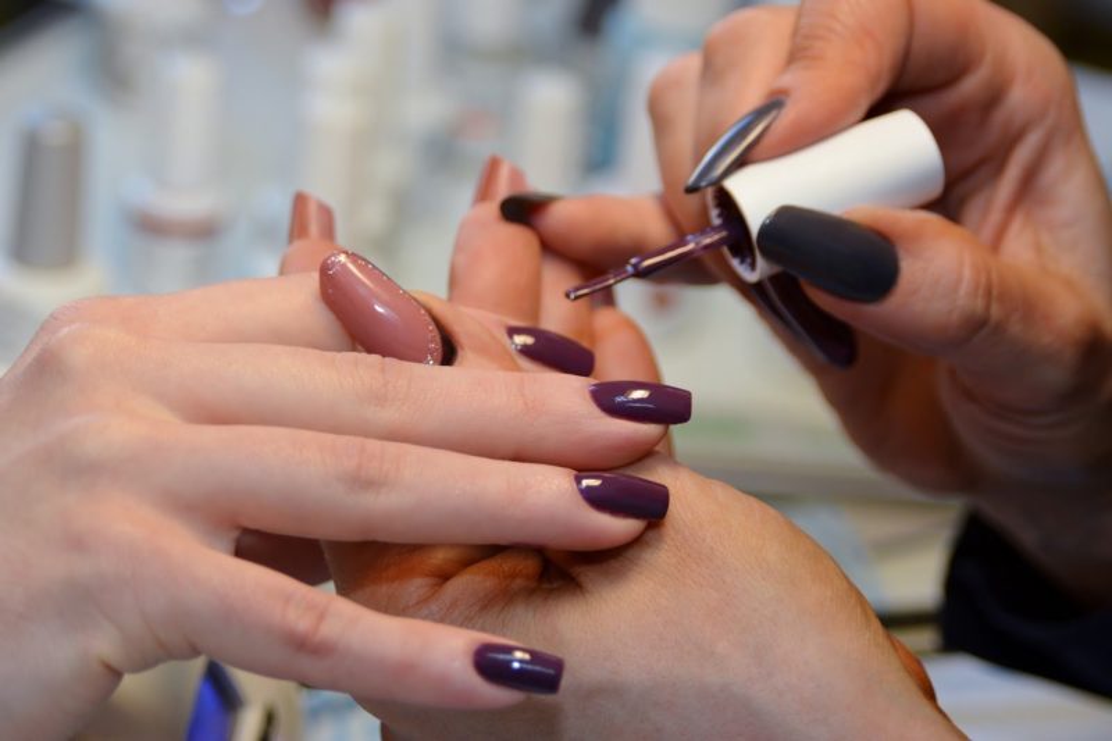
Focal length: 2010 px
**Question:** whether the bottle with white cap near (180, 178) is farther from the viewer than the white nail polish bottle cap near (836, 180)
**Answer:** yes

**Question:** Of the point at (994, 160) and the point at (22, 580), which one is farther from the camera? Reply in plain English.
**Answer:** Of the point at (22, 580) and the point at (994, 160), the camera is farther from the point at (994, 160).

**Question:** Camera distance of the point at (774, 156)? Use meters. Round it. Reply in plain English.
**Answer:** Relative to the camera, the point at (774, 156) sits at a depth of 0.33 m.

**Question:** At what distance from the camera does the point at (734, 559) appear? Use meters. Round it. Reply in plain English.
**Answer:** The point at (734, 559) lies at roughly 0.29 m from the camera.

